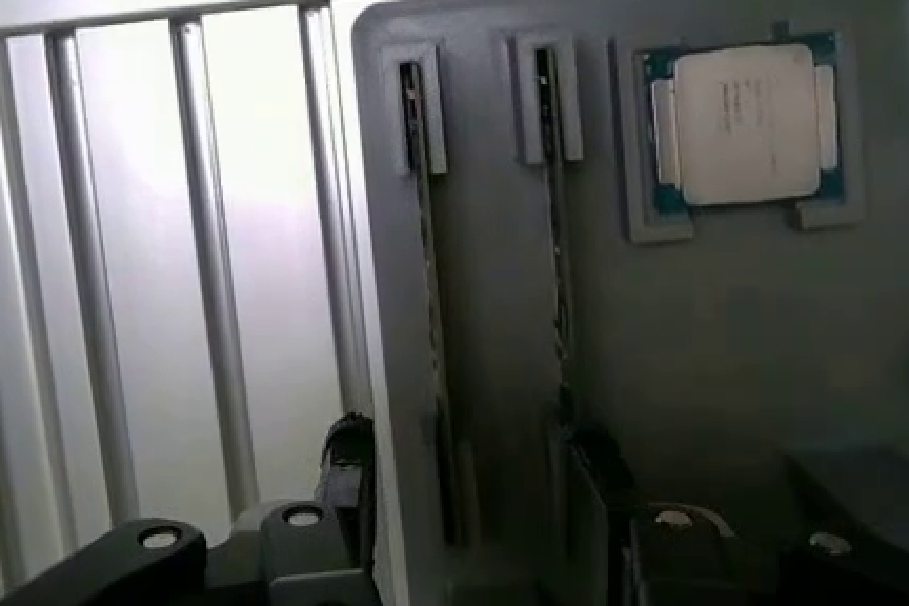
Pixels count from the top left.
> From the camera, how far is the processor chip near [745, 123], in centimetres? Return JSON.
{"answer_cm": 22.2}
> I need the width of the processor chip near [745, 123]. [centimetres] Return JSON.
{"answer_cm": 4.9}
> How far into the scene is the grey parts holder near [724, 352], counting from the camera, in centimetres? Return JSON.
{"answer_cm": 24.1}
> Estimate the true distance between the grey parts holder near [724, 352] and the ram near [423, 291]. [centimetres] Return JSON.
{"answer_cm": 9.0}
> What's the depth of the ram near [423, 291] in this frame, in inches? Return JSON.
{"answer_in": 9.5}
